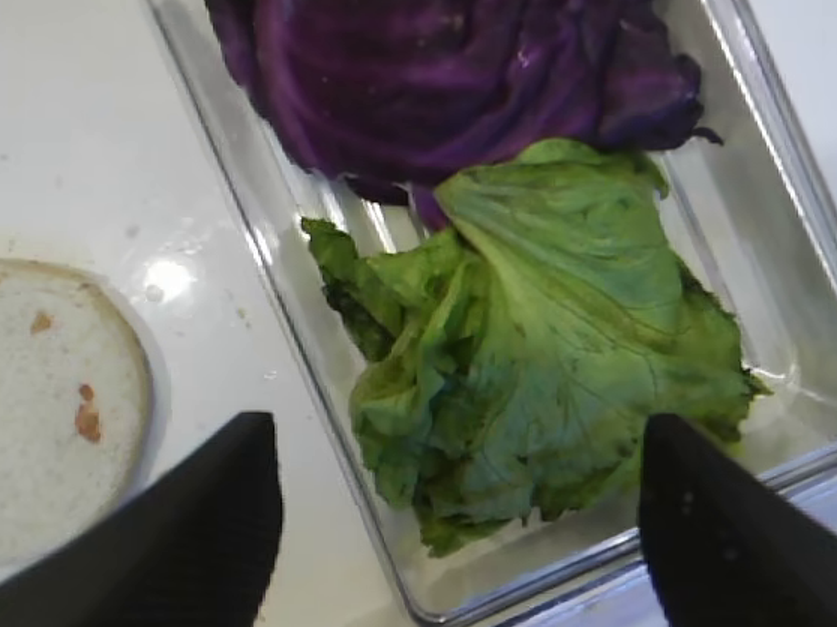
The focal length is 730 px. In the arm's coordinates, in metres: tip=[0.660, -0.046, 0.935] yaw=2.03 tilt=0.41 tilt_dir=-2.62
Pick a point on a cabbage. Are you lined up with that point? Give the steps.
Cabbage: pixel (458, 56)
Where the gripper would land: (465, 402)
Offset right in the image ≈ -0.003 m
Offset up in the image ≈ 0.087 m
Image right, in the arm's axes = (cos(yaw), sin(yaw)) = (cos(2.03), sin(2.03)) = (-0.443, 0.896)
Image up, in the arm's axes = (-sin(yaw), cos(yaw)) = (-0.896, -0.443)
Move = offset right · image right + offset up · image up = -0.003 · (-0.443, 0.896) + 0.087 · (-0.896, -0.443) = (-0.077, -0.041) m
New position = tip + move = (0.660, -0.046) + (-0.077, -0.041) = (0.583, -0.087) m
Distance to move = √((-0.077)² + (-0.041)²) = 0.087 m
Lined up (within 0.02 m)? 0.087 ≥ 0.02, so no
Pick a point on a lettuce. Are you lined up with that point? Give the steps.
Lettuce: pixel (540, 351)
Where the gripper would land: (465, 402)
Offset right in the image ≈ 0.019 m
Offset up in the image ≈ 0.013 m
Image right, in the arm's axes = (cos(yaw), sin(yaw)) = (cos(2.03), sin(2.03)) = (-0.443, 0.896)
Image up, in the arm's axes = (-sin(yaw), cos(yaw)) = (-0.896, -0.443)
Move = offset right · image right + offset up · image up = 0.019 · (-0.443, 0.896) + 0.013 · (-0.896, -0.443) = (-0.020, 0.011) m
New position = tip + move = (0.660, -0.046) + (-0.020, 0.011) = (0.640, -0.035) m
Distance to move = √((-0.020)² + 0.011²) = 0.023 m
Lined up (within 0.02 m)? 0.023 ≥ 0.02, so no
